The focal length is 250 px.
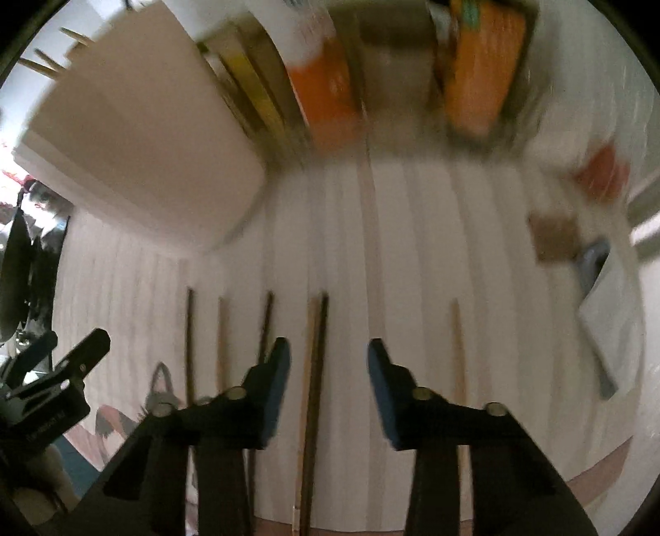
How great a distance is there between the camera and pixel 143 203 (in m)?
0.122

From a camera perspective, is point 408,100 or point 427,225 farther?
point 427,225

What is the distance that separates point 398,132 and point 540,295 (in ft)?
0.554

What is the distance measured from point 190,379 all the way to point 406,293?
19.1 centimetres

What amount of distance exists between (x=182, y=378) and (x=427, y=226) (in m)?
0.241

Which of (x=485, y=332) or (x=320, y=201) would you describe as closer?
(x=485, y=332)

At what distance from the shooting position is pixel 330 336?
0.173m

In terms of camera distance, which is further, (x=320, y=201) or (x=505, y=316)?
(x=320, y=201)

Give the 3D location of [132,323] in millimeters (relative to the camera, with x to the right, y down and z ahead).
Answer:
(-212, 48, 207)

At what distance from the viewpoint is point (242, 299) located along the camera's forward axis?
7.47 inches

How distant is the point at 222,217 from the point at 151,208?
0.069 meters

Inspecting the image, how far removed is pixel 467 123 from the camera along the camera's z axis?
5.43 inches

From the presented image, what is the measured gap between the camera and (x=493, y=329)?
152 millimetres

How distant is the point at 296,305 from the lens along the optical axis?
18.1cm

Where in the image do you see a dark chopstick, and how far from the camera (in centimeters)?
[316, 404], 16.4 centimeters

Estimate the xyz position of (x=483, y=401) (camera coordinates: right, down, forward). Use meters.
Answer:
(0.108, 0.087, 0.142)

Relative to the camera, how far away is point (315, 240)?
18.9 centimetres

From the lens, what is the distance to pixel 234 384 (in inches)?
7.01
